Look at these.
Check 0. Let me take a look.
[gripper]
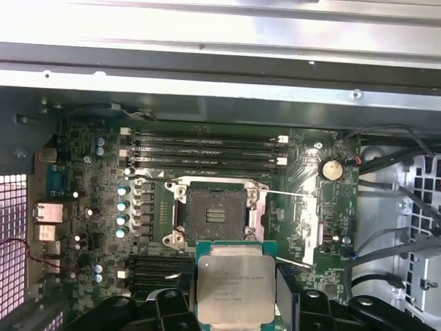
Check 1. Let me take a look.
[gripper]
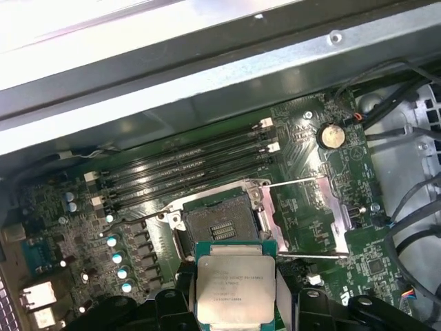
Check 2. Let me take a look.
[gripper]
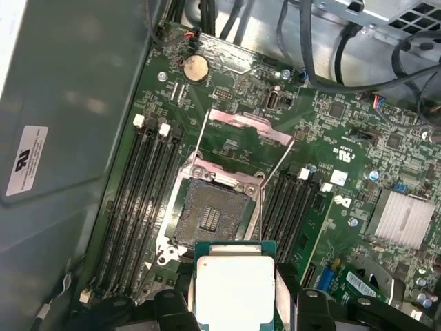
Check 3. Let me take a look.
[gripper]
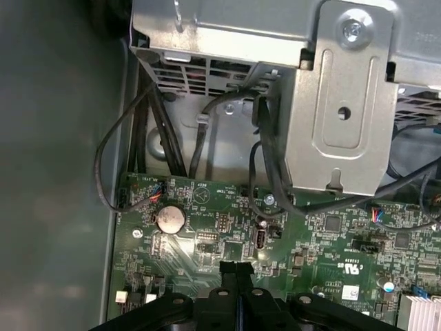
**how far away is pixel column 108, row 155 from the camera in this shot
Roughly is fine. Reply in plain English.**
It's about 18 centimetres away.

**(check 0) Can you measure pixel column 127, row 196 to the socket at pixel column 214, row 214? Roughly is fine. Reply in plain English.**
About 9 centimetres apart.

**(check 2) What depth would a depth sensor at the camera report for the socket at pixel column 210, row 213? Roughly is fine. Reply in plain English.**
Roughly 23 centimetres.

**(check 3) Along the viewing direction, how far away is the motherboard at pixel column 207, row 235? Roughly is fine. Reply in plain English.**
21 centimetres, roughly.

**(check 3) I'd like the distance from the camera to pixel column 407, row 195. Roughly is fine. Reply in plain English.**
Around 22 centimetres.

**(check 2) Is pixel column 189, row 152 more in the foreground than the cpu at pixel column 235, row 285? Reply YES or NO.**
NO.

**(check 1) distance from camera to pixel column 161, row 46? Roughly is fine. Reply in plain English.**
It's roughly 8 centimetres from the lens.

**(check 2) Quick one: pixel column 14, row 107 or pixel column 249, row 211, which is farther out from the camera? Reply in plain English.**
It would be pixel column 249, row 211.

